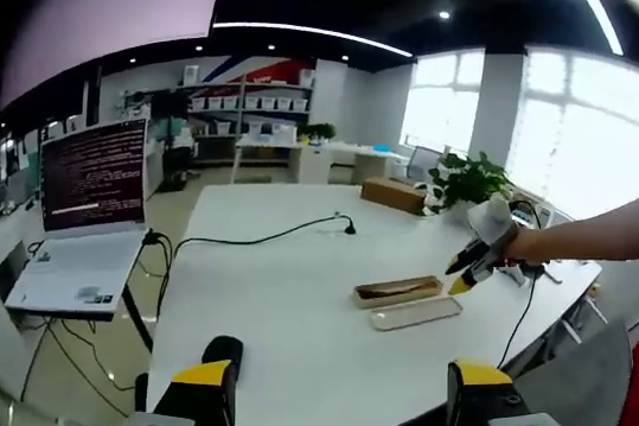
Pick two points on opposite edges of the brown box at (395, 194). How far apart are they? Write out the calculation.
Physical size ≈ 30.0 cm
Endpoints: (362, 184), (422, 203)
Size in pixels = √((422 − 362)² + (203 − 184)²) = 63 px
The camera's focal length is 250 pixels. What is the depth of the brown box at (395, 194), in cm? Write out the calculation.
Depth = focal length × physical size ÷ size in pixels = 250 × 30.0 ÷ 63 = 119.0 cm
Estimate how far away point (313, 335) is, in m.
0.436
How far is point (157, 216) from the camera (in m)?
2.506
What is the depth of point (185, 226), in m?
2.410
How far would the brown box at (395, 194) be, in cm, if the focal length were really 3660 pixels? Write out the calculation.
Depth = focal length × physical size ÷ size in pixels = 3660 × 30.0 ÷ 63 = 1742.9 cm
